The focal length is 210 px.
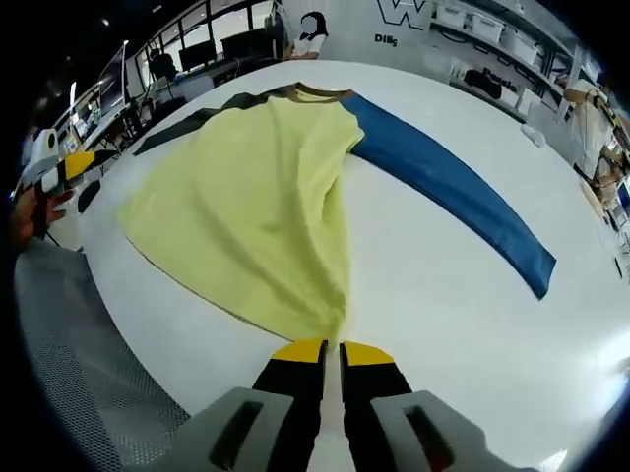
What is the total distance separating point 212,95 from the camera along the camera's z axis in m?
0.45

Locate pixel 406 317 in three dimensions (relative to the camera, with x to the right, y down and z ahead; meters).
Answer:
(0.055, 0.050, 0.134)

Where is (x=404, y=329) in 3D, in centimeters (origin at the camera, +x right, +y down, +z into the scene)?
(5.2, 5.8, 12.9)

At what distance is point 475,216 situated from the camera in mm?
181

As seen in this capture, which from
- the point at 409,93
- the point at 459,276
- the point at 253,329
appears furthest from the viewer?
the point at 409,93

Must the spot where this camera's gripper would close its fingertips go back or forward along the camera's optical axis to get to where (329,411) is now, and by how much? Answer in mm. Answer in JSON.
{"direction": "back", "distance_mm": 27}

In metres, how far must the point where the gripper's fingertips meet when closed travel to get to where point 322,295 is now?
0.03

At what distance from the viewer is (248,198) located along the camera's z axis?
0.613 feet

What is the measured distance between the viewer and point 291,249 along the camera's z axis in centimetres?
15.3

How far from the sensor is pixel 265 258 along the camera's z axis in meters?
0.15

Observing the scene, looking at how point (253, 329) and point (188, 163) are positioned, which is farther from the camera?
point (188, 163)

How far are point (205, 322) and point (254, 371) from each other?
0.05 m

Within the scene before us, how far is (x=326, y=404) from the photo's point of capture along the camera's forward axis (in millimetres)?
103

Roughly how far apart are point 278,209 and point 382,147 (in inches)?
5.93

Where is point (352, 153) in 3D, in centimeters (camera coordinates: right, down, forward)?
(2.9, -11.1, 23.0)

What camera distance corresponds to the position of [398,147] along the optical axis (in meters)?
0.23

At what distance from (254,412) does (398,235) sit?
0.16 m

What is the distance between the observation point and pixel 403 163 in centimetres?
21.4

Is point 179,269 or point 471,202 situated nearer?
point 179,269

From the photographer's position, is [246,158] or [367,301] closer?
[367,301]

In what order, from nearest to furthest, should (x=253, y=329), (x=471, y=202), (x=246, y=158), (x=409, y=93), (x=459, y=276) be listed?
1. (x=253, y=329)
2. (x=459, y=276)
3. (x=471, y=202)
4. (x=246, y=158)
5. (x=409, y=93)

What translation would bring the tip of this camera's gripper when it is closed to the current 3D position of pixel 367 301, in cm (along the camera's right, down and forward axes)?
(1.6, -1.7, 1.3)

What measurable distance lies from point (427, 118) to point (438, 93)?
319mm

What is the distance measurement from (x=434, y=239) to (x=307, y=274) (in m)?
0.12

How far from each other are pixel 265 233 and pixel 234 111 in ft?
1.02

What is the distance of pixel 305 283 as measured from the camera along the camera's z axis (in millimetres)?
139

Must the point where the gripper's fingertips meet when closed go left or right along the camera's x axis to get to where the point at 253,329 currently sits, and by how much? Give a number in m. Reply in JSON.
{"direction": "left", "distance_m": 0.063}
